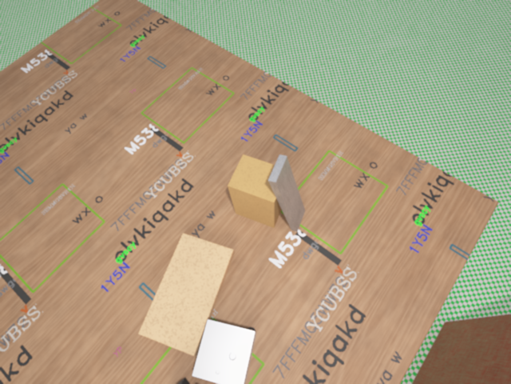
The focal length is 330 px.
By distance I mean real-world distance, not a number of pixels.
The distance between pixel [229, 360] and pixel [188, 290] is 129 mm.
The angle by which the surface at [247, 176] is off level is 0°.
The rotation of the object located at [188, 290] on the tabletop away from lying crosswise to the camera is 71°.
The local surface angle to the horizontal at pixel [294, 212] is 76°.
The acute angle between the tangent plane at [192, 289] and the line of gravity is 90°.
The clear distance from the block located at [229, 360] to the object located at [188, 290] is 5 mm.
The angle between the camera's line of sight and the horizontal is 65°.
